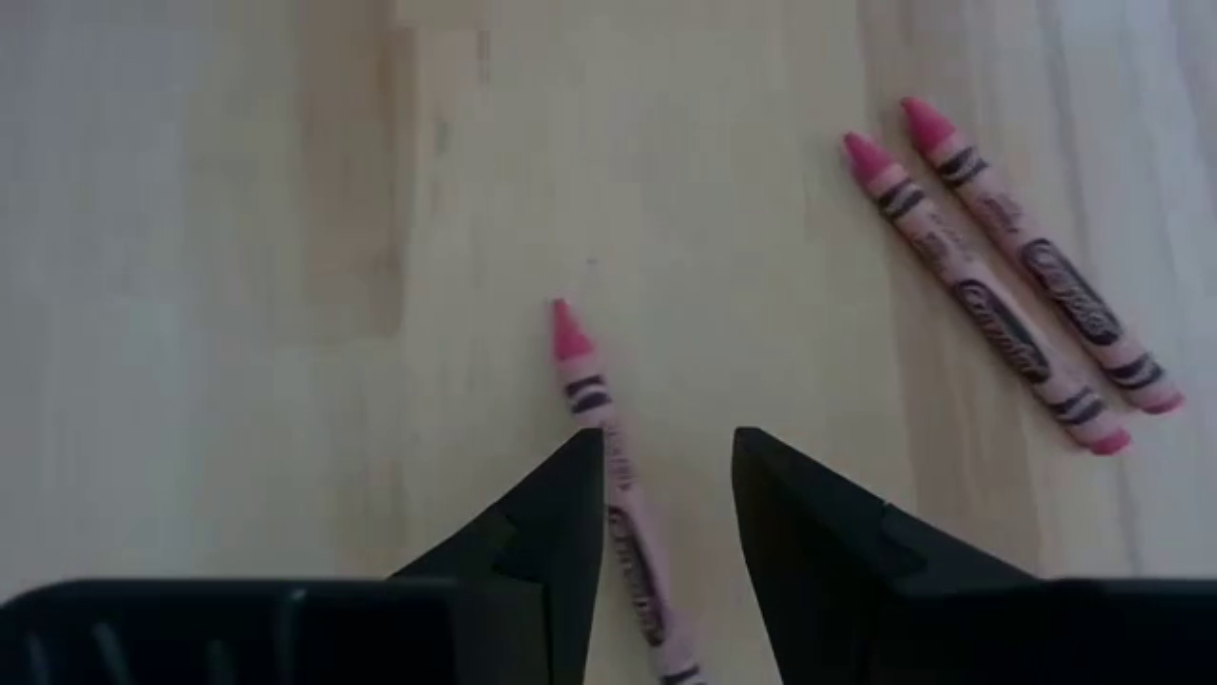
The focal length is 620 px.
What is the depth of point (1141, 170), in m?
0.150
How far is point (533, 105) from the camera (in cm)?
13.9
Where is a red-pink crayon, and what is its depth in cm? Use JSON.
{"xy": [1075, 406], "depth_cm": 13.6}
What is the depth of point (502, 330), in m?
0.131
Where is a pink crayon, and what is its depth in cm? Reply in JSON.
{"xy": [632, 531], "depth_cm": 12.4}
